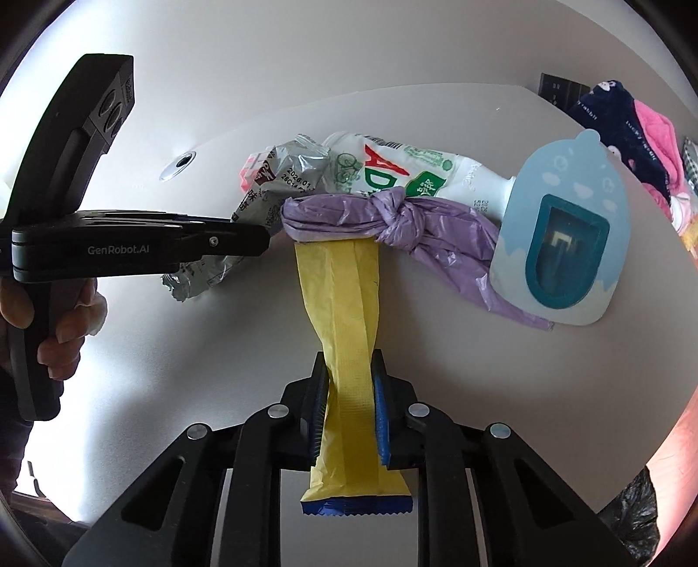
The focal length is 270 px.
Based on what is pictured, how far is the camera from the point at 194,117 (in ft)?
0.861

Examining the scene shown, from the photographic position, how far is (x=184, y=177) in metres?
0.271

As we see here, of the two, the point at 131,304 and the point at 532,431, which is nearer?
the point at 532,431

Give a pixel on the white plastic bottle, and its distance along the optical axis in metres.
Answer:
[406,175], 0.156 metres

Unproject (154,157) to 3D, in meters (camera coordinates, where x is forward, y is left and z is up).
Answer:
(0.286, 0.293, 0.207)

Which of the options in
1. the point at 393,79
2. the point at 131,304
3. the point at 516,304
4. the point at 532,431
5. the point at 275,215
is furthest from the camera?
the point at 393,79

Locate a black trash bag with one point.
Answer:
[633, 519]

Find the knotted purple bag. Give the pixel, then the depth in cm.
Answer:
(393, 220), 13.5 cm

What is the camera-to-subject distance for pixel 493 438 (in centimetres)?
6.2

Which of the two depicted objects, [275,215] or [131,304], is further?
[131,304]

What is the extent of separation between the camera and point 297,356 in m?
0.139

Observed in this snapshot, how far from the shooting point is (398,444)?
0.069 metres

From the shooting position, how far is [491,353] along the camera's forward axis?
0.400 feet

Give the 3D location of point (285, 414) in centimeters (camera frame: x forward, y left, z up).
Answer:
(7.5, 1.9, -3.7)

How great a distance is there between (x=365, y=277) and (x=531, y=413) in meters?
0.111

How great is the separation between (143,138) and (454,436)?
0.458 m

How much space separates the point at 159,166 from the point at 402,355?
0.431m

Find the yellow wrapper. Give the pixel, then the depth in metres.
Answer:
(345, 314), 0.117 metres

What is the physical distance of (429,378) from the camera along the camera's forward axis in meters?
0.123

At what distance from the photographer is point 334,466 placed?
0.281 ft

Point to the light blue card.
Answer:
(563, 236)

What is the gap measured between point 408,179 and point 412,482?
6.71 inches
